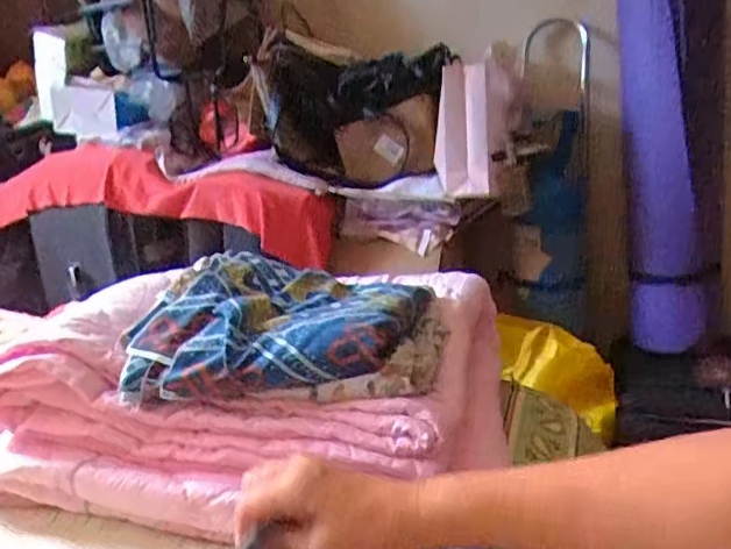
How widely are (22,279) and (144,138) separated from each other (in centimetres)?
48.5

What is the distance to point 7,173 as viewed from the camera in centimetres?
165.7

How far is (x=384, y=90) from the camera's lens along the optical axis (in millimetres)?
1518

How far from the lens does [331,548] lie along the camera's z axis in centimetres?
41.4

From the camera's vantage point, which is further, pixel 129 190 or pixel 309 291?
pixel 129 190

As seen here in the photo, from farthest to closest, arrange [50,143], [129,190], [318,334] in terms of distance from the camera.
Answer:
[50,143] > [129,190] > [318,334]

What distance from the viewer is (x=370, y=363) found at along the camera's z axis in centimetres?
59.9

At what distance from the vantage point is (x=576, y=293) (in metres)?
1.564

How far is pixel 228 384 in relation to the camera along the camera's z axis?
621 millimetres

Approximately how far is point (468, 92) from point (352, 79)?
290 mm

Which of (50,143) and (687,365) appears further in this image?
(50,143)

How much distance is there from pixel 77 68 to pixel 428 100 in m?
0.886

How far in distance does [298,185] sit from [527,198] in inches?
19.77

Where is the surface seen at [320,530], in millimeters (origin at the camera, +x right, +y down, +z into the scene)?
(-29, 164, 416)

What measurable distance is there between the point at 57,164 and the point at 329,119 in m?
0.683

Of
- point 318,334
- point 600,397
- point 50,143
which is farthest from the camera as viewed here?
point 50,143

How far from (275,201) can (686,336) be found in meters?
1.039

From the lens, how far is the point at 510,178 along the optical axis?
53.71 inches

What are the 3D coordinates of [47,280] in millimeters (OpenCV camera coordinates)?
(-808, 16, 1653)

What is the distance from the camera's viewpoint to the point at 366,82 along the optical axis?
1.504 m

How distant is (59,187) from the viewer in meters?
1.546

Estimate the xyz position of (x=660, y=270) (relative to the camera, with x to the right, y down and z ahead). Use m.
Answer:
(0.686, -0.009, 1.512)

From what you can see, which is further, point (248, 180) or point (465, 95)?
point (465, 95)
